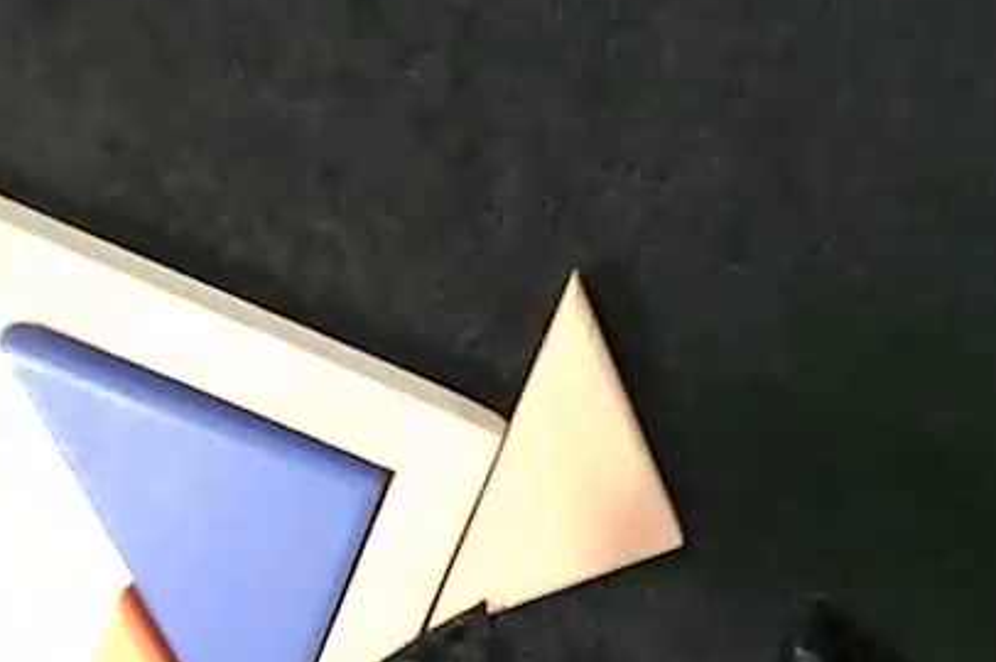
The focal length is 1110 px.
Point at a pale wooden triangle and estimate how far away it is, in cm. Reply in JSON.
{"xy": [565, 474], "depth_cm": 13.4}
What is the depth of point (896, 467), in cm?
14.1
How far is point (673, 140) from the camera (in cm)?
12.8
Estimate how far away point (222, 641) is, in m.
0.141
